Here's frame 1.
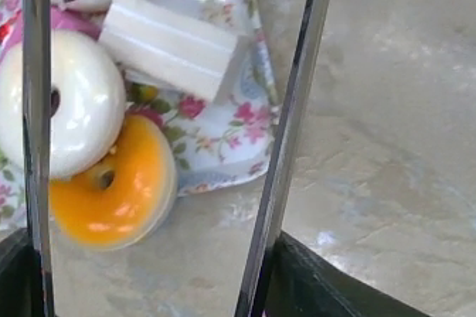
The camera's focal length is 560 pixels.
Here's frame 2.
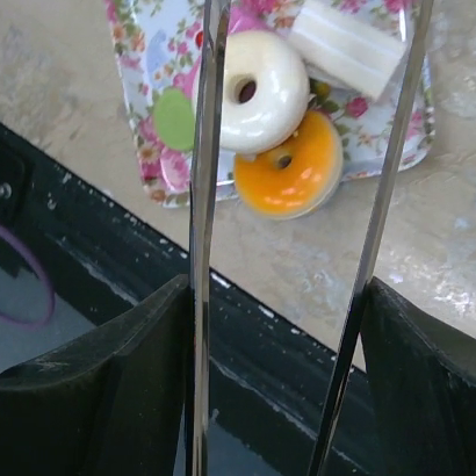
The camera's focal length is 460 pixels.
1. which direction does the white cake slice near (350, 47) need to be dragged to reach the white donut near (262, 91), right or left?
Left.
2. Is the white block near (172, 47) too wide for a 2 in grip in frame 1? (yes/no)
No.
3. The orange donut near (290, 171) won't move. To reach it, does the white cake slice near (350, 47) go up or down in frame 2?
Down.
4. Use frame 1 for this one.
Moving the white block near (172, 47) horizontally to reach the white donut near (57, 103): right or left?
Left.
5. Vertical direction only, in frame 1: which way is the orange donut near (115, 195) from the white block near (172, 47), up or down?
Down.
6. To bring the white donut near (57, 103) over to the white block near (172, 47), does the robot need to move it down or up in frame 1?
Up.
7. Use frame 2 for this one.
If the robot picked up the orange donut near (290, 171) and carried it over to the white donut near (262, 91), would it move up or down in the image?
Up.
